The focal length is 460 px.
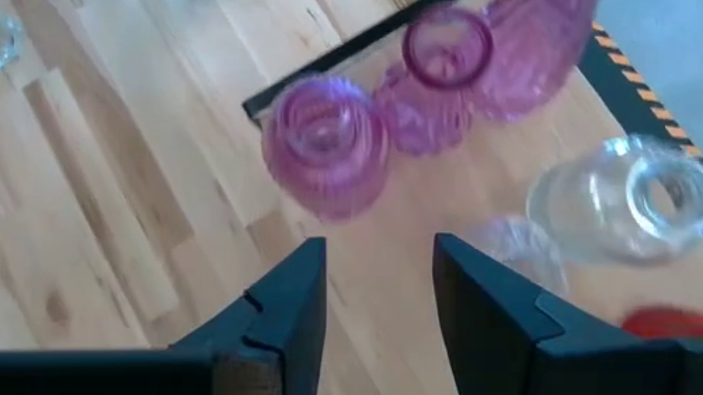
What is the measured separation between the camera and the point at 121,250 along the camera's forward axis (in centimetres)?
43.6

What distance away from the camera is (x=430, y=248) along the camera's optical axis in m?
0.285

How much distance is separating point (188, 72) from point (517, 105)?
1.091 ft

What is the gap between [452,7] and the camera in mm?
190

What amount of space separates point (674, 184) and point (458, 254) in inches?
5.96

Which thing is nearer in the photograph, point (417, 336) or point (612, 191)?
point (612, 191)

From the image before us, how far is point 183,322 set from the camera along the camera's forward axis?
0.428 m

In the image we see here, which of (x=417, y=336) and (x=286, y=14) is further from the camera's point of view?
(x=286, y=14)

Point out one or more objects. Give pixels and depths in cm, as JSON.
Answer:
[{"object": "squat vase", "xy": [639, 205], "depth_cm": 19.3}]

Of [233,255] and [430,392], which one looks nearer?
[430,392]

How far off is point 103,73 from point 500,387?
50.2 centimetres

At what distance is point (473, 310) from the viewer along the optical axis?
8.0 cm

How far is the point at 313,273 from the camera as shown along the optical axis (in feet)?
0.274

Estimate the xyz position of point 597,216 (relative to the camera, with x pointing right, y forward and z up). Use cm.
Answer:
(11.4, 21.5, -0.9)

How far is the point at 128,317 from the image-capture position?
42.9 centimetres

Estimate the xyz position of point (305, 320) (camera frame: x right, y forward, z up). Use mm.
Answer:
(-7, 72, -19)

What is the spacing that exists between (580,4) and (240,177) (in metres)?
0.330

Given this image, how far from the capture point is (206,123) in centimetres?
44.9
